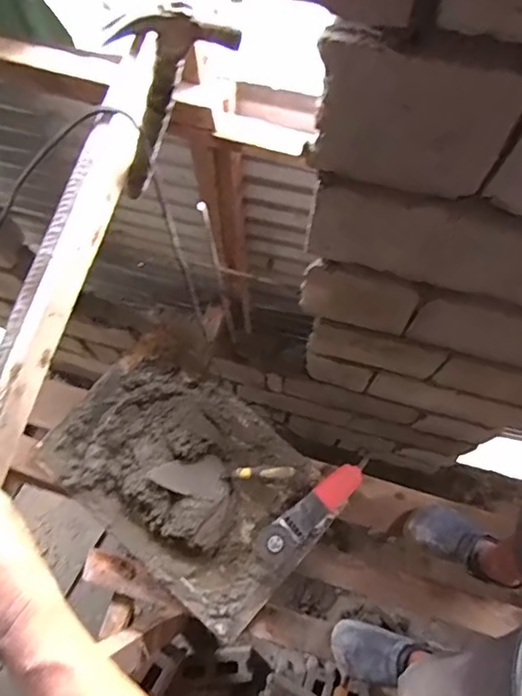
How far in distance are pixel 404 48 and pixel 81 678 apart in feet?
1.813

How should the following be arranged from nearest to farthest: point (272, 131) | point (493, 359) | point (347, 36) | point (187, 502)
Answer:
point (347, 36), point (272, 131), point (493, 359), point (187, 502)

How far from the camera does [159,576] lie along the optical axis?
1.182m

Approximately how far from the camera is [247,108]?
3.079 feet

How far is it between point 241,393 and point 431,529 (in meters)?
0.822

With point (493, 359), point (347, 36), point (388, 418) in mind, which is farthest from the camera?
point (388, 418)

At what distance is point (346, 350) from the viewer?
123.5 cm

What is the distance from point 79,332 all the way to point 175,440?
71.7 cm

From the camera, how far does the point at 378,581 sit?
1240mm

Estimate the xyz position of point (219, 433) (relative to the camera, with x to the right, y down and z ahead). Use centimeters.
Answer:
(-9.4, 19.7, 123.0)

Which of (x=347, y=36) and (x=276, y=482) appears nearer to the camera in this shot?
(x=347, y=36)

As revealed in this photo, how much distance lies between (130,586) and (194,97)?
1.022 metres

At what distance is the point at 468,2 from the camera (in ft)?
1.418

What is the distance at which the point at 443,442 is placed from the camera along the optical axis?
69.04 inches

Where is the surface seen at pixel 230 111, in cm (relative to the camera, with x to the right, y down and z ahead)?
(-4.9, -38.2, 86.1)

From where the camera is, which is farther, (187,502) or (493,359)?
(187,502)

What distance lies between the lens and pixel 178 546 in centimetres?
118.8

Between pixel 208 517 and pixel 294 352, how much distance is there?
1.713ft

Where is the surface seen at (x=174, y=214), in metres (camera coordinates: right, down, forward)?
(-0.207, -0.319, 1.277)

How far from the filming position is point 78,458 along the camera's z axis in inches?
49.06

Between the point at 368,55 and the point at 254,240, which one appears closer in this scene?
the point at 368,55

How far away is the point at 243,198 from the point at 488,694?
0.954m

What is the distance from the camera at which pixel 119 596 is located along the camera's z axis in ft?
4.096
